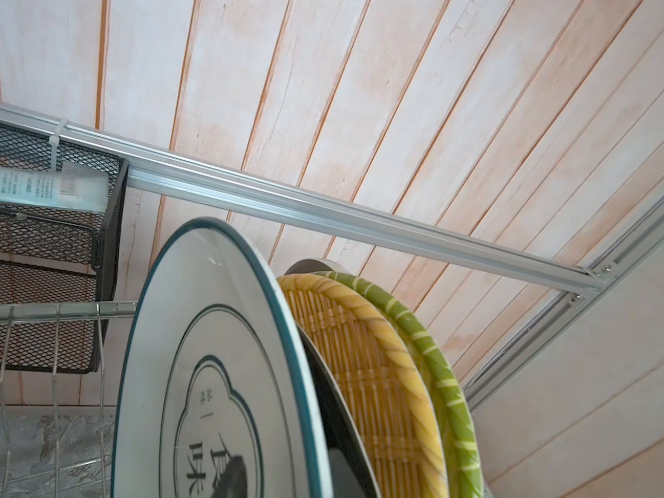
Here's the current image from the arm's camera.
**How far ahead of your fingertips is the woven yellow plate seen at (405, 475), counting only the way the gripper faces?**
14 millimetres

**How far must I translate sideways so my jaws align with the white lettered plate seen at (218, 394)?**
26 millimetres left

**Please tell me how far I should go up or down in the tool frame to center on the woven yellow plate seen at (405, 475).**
23 millimetres down

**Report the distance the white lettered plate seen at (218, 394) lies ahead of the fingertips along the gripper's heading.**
34 millimetres

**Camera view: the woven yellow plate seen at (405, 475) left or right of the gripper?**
right

